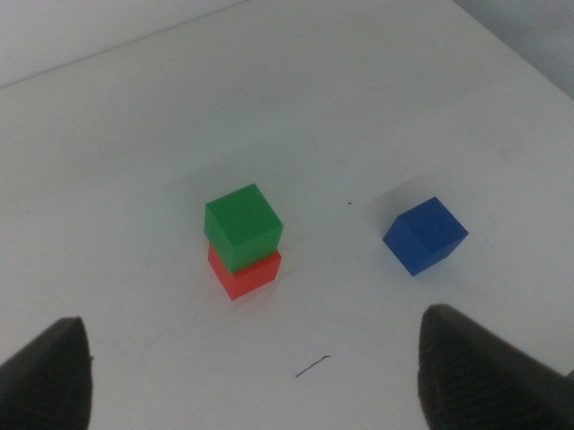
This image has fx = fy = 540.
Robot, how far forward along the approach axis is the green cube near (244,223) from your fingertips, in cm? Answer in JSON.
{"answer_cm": 31}
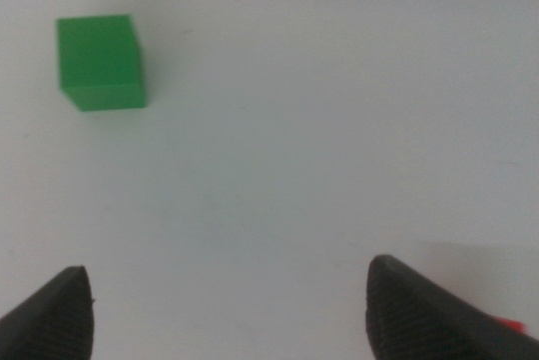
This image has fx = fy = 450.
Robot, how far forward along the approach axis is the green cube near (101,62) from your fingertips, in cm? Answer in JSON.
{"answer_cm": 22}
